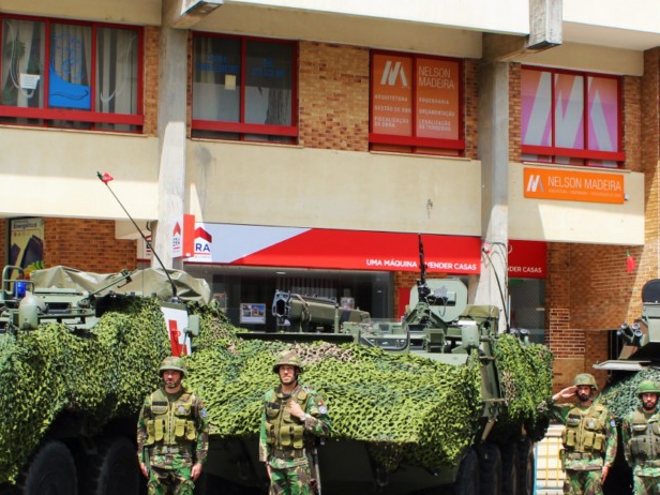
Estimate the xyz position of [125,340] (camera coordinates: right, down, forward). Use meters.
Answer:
(-1.86, 0.84, 12.58)

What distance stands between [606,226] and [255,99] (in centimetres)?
690

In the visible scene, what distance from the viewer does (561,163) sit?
24.9m

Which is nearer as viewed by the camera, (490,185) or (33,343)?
(33,343)

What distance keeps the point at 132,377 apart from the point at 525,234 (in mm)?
12770

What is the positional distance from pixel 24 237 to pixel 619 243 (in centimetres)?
1062

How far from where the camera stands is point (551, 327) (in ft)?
86.4

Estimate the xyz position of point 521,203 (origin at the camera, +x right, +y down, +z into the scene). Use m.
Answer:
(3.28, -0.76, 24.12)

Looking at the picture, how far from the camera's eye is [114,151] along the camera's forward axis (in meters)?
20.9

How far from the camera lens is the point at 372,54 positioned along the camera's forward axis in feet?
77.0

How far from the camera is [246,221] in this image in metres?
21.8

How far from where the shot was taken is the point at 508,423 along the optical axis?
13635mm

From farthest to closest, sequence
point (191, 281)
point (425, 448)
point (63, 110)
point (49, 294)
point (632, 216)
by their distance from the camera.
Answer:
point (632, 216) → point (63, 110) → point (191, 281) → point (49, 294) → point (425, 448)

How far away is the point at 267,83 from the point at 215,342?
1023 cm

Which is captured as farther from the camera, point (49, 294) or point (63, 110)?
point (63, 110)

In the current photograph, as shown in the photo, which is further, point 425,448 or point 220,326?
point 220,326

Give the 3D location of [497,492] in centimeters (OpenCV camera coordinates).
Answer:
(162, 236, 1343)

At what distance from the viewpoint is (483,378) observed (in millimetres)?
12644

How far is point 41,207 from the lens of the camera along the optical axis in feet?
66.3

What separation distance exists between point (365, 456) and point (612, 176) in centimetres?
1503

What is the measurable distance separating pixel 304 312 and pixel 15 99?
8.30 meters

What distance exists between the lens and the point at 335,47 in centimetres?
2317

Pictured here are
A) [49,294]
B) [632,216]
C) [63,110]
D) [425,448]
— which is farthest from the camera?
[632,216]
